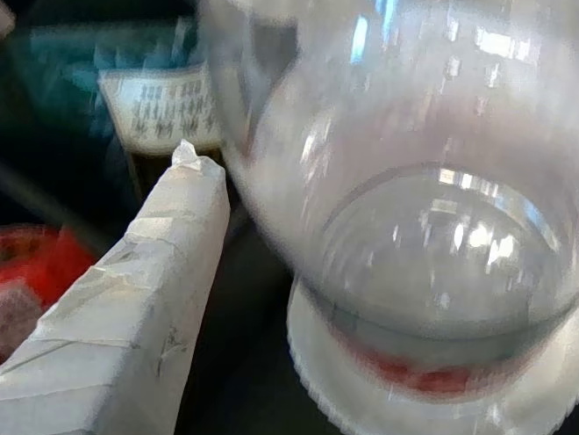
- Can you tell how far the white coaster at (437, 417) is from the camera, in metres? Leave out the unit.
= 0.162
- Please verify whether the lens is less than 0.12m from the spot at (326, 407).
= No.
